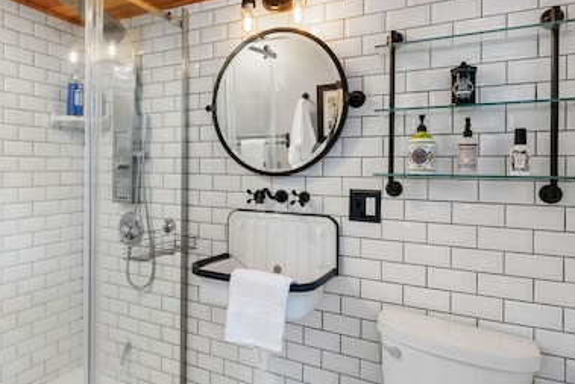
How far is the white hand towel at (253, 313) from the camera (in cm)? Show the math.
Edges: (274, 273), (262, 369)
True span ~ 37.6 cm
Apparent span = sqrt((274 - 262)**2 + (369 - 273)**2) = 97 px
Focal length ~ 390 px
Distance = focal length * true span / apparent span = 390 * 37.6 / 97 = 151.2 cm
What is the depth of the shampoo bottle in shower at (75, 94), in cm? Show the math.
Edges: (75, 78), (74, 116)
True span ~ 19.6 cm
Apparent span = sqrt((75 - 74)**2 + (116 - 78)**2) = 38 px
Distance = focal length * true span / apparent span = 390 * 19.6 / 38 = 201.2 cm
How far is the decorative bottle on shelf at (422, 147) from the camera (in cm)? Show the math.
Edges: (421, 114), (421, 173)
True span ~ 21.9 cm
Apparent span = 173 - 114 = 59 px
Distance = focal length * true span / apparent span = 390 * 21.9 / 59 = 144.8 cm
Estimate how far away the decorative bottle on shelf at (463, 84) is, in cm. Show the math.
Edges: (463, 61), (463, 105)
True span ~ 16.0 cm
Apparent span = 105 - 61 = 44 px
Distance = focal length * true span / apparent span = 390 * 16.0 / 44 = 141.8 cm
